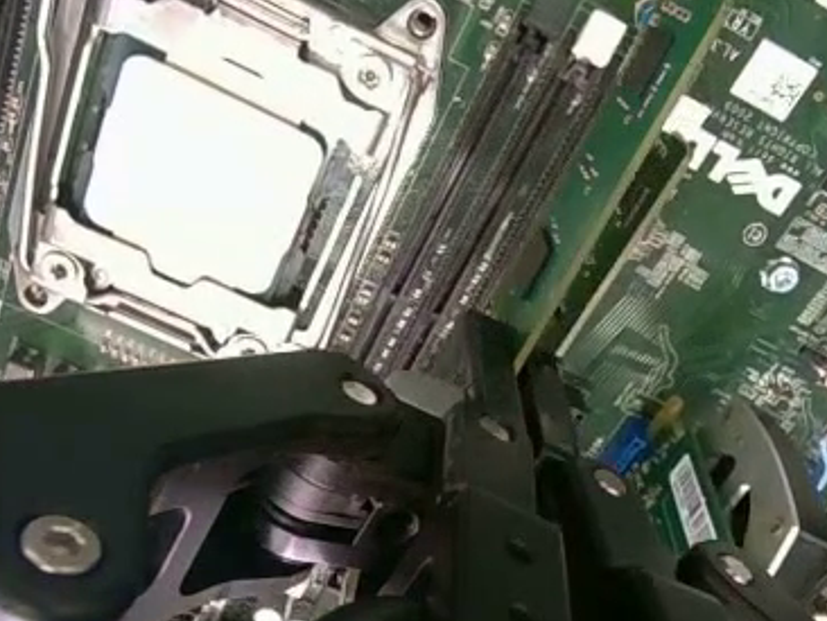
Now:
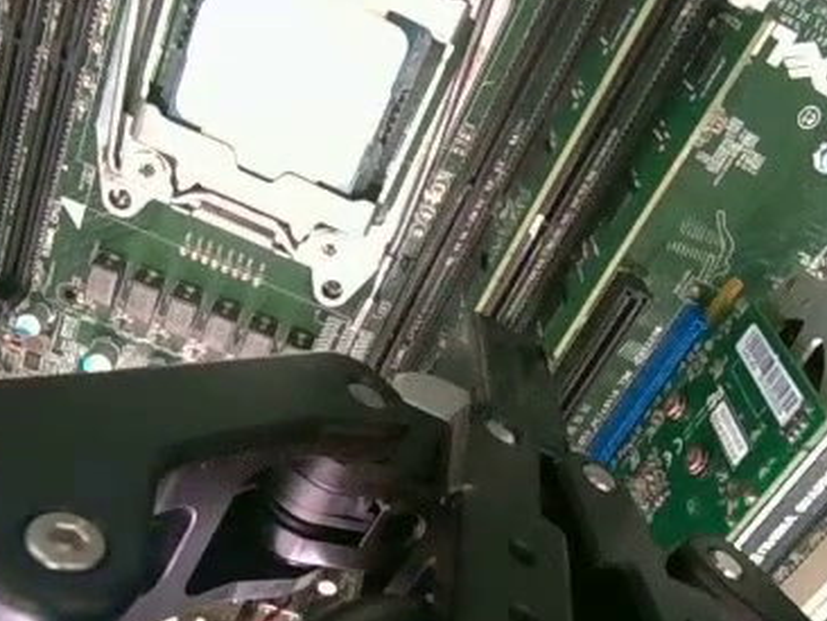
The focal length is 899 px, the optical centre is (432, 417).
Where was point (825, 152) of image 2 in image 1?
[773, 269]
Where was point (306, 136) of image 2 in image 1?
[220, 243]
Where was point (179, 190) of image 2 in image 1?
[94, 291]
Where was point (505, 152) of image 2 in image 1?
[432, 261]
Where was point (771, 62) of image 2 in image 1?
[713, 177]
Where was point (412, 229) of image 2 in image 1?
[337, 335]
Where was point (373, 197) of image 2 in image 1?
[294, 304]
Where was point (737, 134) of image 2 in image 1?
[679, 249]
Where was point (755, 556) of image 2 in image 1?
out of view
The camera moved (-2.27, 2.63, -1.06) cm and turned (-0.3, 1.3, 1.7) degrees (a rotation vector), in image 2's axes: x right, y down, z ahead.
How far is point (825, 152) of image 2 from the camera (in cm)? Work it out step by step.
Same point in image 1: (773, 269)
Lens distortion: small
Corrected for the turn = (773, 269) rotated by (0.3, -1.3, -1.7) degrees = (746, 256)
Parallax in y = 256 - 152 = 104 px
Pixels from centre = 256 - 417 = -161 px
Depth = (focal length · move down - pixels from centre · move ahead) / parallax = (899 · 2.63 - (-161) · (-1.06)) / 104 = (2364.37 - 170.66) / 104 = 2193.71 / 104 = 21.1 cm
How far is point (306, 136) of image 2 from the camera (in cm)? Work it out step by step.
Same point in image 1: (220, 243)
Lens distortion: small
Corrected for the turn = (220, 243) rotated by (0.3, -1.3, -1.7) degrees = (193, 244)
Parallax in x = 193 - 306 = -113 px
Pixels from centre = 193 - 432 = -239 px
Depth = (focal length · move right - pixels from centre · move ahead) / parallax = (899 · (-2.27) - (-239) · (-1.06)) / (-113) = (-2040.73 - 253.34) / (-113) = -2294.07 / (-113) = 20.3 cm
